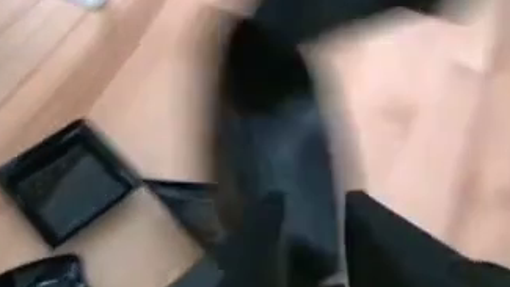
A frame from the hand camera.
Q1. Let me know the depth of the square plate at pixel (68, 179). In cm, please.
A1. 30

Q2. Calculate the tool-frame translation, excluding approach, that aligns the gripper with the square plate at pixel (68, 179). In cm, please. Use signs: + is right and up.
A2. -13, -7

